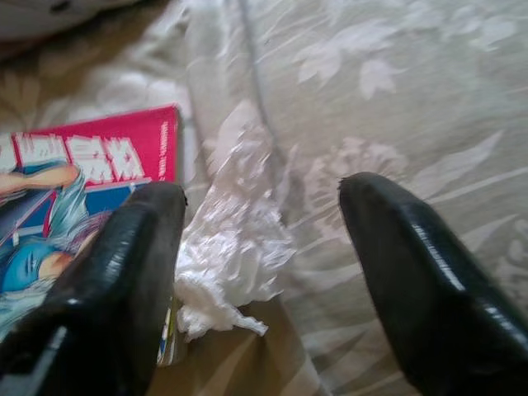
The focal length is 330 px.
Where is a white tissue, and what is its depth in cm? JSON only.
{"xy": [235, 247], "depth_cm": 13.9}
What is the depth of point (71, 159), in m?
0.192
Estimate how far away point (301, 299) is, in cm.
15.4
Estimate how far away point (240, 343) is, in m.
0.145
